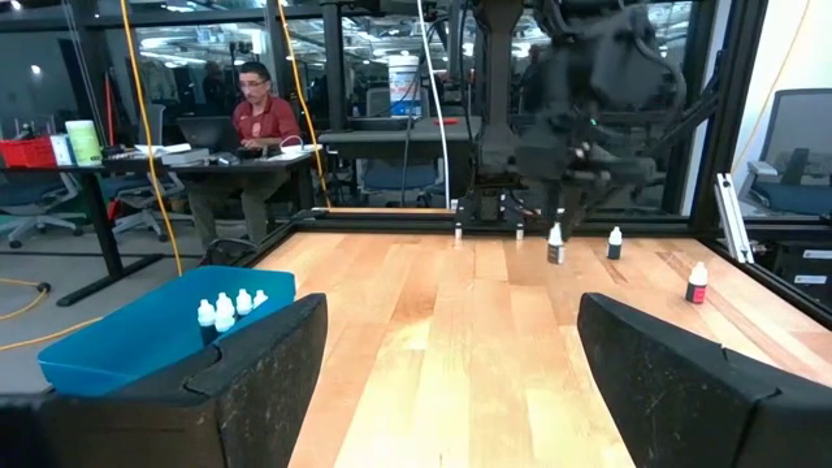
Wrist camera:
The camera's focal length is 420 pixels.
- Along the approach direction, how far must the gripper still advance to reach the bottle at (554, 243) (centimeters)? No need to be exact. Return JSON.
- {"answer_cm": 37}
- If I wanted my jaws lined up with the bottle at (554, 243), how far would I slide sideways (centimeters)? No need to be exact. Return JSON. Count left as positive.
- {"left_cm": -15}
